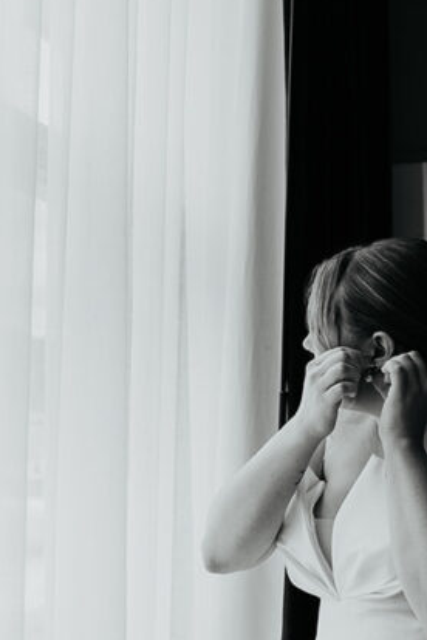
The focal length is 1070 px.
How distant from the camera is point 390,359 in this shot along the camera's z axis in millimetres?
1382

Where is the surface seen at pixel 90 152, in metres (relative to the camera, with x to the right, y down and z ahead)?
(-0.15, -0.21, 1.37)

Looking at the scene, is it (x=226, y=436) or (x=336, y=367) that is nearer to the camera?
(x=336, y=367)

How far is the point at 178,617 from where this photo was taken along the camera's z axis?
1.67m

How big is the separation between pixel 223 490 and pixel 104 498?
222 mm

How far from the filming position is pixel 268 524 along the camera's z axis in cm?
148

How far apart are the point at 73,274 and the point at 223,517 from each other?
1.37ft

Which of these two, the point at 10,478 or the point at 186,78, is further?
the point at 186,78

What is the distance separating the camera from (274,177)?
2020 millimetres

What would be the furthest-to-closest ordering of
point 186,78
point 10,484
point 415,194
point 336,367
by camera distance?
1. point 415,194
2. point 186,78
3. point 336,367
4. point 10,484

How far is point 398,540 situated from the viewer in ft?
4.22

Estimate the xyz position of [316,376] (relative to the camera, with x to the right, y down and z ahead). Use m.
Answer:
(0.14, 0.08, 1.43)

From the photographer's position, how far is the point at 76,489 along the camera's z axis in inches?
51.3

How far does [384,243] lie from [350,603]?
19.2 inches

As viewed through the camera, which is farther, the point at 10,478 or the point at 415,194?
the point at 415,194

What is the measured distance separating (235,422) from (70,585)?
1.98 ft

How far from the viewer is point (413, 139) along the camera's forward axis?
10.2 ft

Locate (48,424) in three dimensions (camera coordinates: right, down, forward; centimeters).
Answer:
(-19, 12, 126)

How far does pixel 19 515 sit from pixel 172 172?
2.20 feet

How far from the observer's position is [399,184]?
3.06 metres

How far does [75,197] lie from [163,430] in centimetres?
43

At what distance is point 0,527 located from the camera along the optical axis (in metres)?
1.12

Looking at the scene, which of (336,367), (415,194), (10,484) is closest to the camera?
(10,484)
